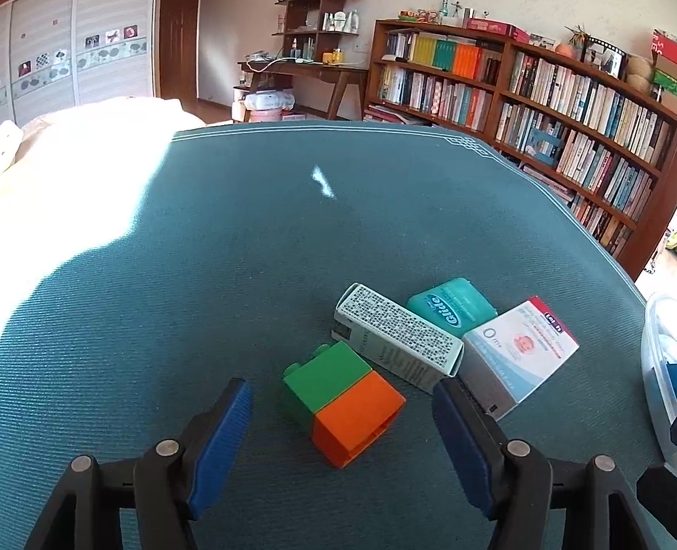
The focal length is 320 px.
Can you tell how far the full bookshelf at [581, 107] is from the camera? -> 90 cm
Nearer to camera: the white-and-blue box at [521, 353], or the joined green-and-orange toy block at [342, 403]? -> the joined green-and-orange toy block
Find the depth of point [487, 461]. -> 6 cm
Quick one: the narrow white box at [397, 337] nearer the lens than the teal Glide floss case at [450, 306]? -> yes
